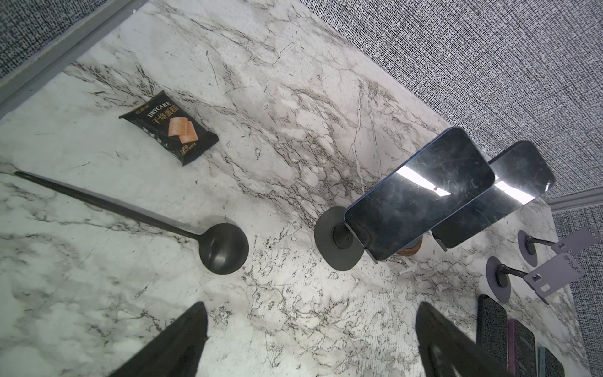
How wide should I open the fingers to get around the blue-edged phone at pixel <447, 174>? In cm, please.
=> ~6.8 cm
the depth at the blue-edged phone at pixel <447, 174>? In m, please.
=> ~0.209 m
